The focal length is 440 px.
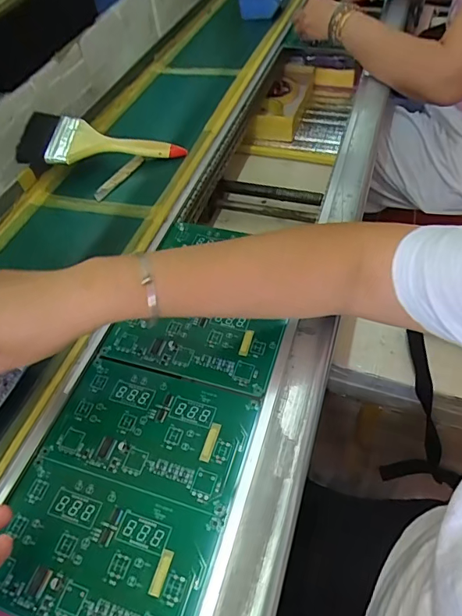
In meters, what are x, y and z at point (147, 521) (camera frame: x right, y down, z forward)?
(-0.064, 0.164, 0.340)

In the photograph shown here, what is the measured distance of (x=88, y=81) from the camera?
0.863m

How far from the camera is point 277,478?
1.123 feet

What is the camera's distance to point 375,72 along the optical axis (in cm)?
84.9

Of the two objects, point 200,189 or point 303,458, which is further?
point 200,189

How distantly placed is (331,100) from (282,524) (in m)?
0.961

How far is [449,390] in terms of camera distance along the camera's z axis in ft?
1.987

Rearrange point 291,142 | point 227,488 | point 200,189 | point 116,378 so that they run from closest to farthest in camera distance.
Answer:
point 227,488
point 116,378
point 200,189
point 291,142

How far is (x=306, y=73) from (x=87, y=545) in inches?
42.14

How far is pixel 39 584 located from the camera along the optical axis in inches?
12.52

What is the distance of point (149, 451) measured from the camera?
37.5 cm

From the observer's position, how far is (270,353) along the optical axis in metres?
0.430

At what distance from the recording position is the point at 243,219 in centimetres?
72.3

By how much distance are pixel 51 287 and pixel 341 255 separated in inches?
8.83

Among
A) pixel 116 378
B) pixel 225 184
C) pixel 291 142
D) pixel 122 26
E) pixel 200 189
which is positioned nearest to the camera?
pixel 116 378

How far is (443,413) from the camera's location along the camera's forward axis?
64.6 centimetres

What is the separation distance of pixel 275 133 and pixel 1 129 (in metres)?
0.497

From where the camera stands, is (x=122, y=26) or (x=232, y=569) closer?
(x=232, y=569)

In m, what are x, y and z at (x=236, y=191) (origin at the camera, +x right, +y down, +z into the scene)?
(0.010, -0.197, 0.748)

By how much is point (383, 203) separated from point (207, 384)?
80.9 centimetres

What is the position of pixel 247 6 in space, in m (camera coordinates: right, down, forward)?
(0.050, -0.890, 1.307)

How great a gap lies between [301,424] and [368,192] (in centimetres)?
83.6

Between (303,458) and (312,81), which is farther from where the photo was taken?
(312,81)
